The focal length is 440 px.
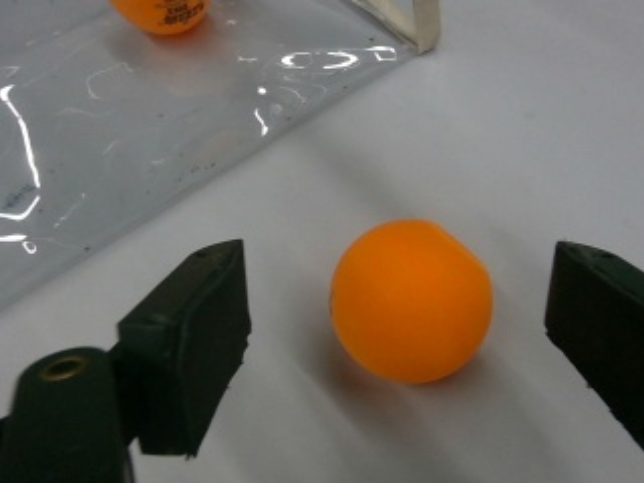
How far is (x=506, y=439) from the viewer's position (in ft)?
0.36

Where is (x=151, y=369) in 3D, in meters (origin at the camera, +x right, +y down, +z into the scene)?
(-0.024, 0.018, 0.065)

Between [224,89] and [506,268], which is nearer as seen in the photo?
[506,268]

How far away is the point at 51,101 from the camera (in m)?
0.17

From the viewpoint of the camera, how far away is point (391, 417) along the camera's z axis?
11.4cm

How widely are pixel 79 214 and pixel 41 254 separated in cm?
1.7

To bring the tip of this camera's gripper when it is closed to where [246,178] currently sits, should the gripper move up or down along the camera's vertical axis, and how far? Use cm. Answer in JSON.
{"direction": "up", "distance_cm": 2.8}

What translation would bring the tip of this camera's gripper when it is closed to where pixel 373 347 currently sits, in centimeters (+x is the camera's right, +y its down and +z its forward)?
(-0.7, 1.8, -1.1)

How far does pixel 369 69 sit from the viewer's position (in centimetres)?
17.4

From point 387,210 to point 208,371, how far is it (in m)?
0.09

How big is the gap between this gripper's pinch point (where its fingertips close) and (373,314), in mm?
19

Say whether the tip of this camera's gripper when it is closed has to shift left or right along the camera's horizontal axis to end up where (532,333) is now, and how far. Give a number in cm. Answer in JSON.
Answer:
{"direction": "right", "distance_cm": 4.2}

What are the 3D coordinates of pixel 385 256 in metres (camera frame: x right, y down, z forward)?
(0.015, 0.003, 0.099)

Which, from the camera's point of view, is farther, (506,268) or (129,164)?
(129,164)

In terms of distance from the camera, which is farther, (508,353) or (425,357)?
(508,353)

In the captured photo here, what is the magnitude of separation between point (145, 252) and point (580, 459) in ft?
0.45

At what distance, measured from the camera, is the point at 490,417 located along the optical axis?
112 millimetres

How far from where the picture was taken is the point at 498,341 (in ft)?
0.40

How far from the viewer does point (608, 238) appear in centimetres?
13.3

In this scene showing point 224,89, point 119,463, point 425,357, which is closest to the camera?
point 119,463

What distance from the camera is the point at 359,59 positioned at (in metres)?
0.18

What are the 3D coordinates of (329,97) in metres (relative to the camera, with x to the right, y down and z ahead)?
(0.003, -0.055, 0.168)

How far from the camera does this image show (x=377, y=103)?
0.17 m

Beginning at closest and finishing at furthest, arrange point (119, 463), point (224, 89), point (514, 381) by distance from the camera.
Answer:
point (119, 463) < point (514, 381) < point (224, 89)

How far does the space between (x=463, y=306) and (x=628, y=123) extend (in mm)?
121

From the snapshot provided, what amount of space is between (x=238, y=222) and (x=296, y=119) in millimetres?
47

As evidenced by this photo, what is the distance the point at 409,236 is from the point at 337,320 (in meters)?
0.03
